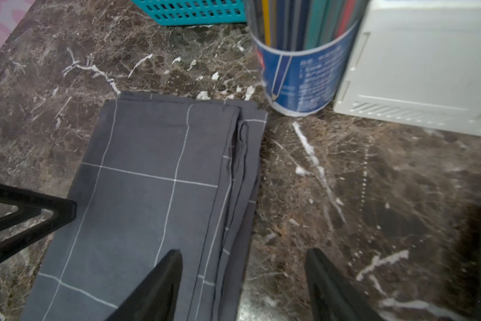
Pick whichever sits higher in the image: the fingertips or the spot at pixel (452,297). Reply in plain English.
The fingertips are higher in the image.
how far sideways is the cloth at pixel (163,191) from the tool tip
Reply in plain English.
Probably 70 millimeters left.
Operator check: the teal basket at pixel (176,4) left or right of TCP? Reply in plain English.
It's left for the teal basket.
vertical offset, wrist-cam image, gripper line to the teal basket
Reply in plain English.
Should be 132 millimeters up.
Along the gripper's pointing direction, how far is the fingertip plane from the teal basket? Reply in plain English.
About 191 millimeters.
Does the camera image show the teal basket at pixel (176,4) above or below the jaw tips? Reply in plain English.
The teal basket at pixel (176,4) appears above the jaw tips in the camera image.
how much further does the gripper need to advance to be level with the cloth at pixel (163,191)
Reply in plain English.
That'd be 73 millimeters.
